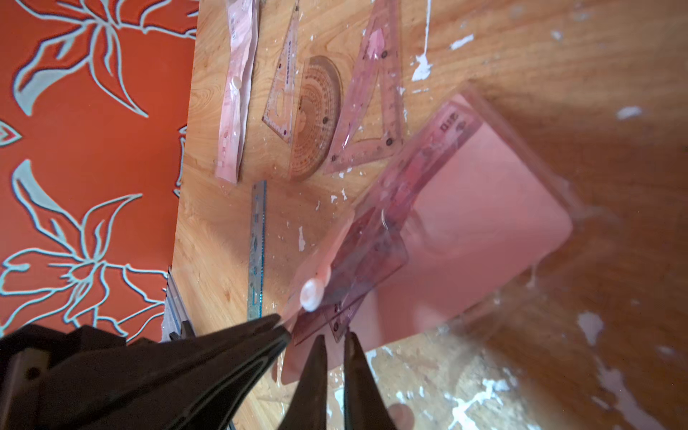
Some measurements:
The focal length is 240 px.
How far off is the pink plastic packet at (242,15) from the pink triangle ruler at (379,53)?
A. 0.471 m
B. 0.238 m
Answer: B. 0.238 m
